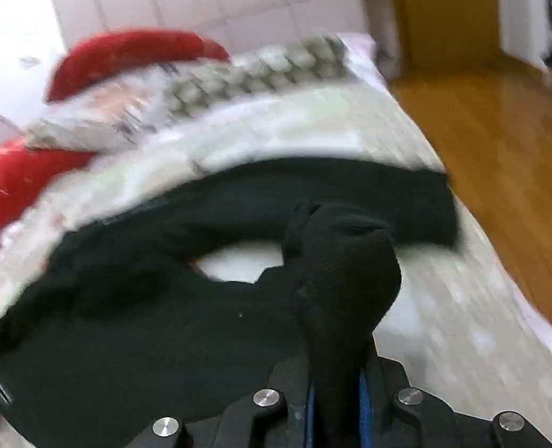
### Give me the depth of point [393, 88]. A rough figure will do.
approximately 207 cm

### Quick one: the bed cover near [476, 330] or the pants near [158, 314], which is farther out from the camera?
the pants

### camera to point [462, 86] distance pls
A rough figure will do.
approximately 188 cm

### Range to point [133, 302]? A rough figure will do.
approximately 28 cm

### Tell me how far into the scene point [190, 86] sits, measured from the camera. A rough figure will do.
approximately 68 cm

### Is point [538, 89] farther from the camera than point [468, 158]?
yes

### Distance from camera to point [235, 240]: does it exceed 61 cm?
no

